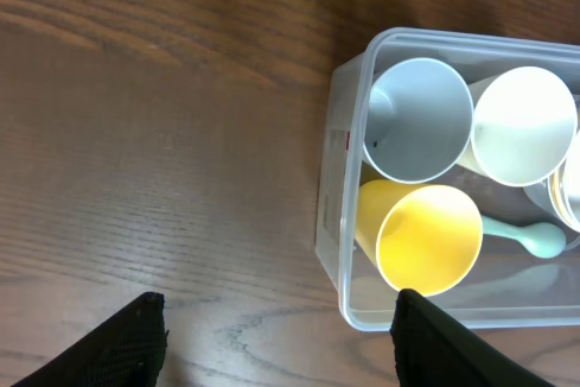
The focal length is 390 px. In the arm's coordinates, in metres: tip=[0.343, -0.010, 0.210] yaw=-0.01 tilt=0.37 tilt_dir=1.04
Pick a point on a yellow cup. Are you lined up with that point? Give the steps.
Yellow cup: pixel (419, 220)
Spot straight below the gripper: (218, 178)
Error right in the image ≈ 0.152 m
Error up in the image ≈ -0.029 m
Image right, in the arm's axes = (cos(yaw), sin(yaw)) = (cos(-0.01), sin(-0.01)) = (1.000, -0.010)
Image up, in the arm's axes = (-sin(yaw), cos(yaw)) = (0.010, 1.000)
Move = error right · image right + error up · image up = 0.152 · (1.000, -0.010) + (-0.029) · (0.010, 1.000) = (0.152, -0.031) m
Target = tip + move = (0.343, -0.010) + (0.152, -0.031) = (0.495, -0.041) m
Distance to move = √(0.152² + (-0.031)²) = 0.155 m
Lined up (within 0.02 m)? 0.155 ≥ 0.02, so no
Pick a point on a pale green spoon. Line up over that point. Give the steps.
Pale green spoon: pixel (541, 238)
Spot straight below the gripper: (218, 178)
Error right in the image ≈ 0.302 m
Error up in the image ≈ -0.062 m
Image right, in the arm's axes = (cos(yaw), sin(yaw)) = (cos(-0.01), sin(-0.01)) = (1.000, -0.010)
Image up, in the arm's axes = (-sin(yaw), cos(yaw)) = (0.010, 1.000)
Move = error right · image right + error up · image up = 0.302 · (1.000, -0.010) + (-0.062) · (0.010, 1.000) = (0.301, -0.065) m
Target = tip + move = (0.343, -0.010) + (0.301, -0.065) = (0.644, -0.075) m
Distance to move = √(0.301² + (-0.065)²) = 0.308 m
Already lined up (within 0.02 m)? 0.308 ≥ 0.02, so no
